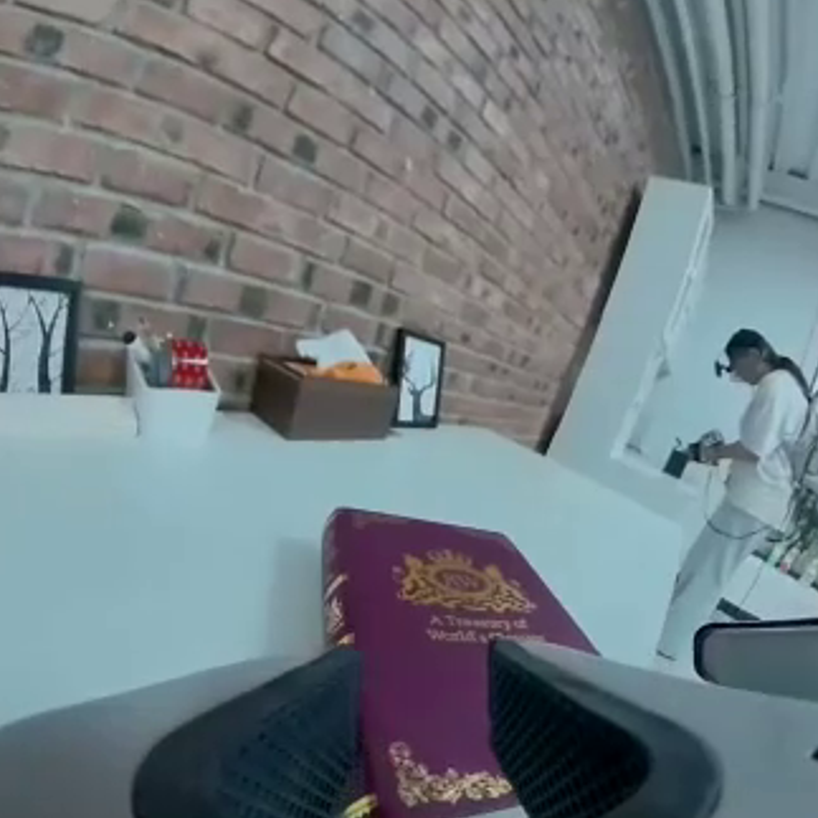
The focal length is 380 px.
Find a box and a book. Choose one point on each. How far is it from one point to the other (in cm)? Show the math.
Box: at (297, 406), depth ≈ 48.3 cm
Book: at (421, 593), depth ≈ 22.2 cm
Difference across the image ≈ 22.2 cm
Depth difference = 48.3 − 22.2 = 26.1 cm
Distance = √(difference across the image² + depth difference²) = √(22.2² + 26.1²) = 34.3 cm
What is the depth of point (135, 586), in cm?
19.7
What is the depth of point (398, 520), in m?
0.298
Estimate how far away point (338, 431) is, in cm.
55.5
